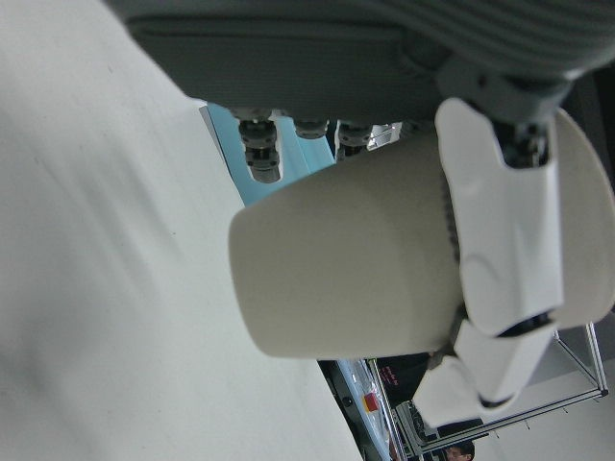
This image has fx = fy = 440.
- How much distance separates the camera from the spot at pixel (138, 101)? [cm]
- 35.3 cm
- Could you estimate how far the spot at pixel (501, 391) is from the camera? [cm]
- 9.3 cm
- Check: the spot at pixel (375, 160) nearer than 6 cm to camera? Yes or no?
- No
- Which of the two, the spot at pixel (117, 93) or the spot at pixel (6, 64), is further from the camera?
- The spot at pixel (117, 93)
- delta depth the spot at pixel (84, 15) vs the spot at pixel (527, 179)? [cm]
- 24.3 cm
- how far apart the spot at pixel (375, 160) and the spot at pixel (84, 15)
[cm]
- 29.9 cm
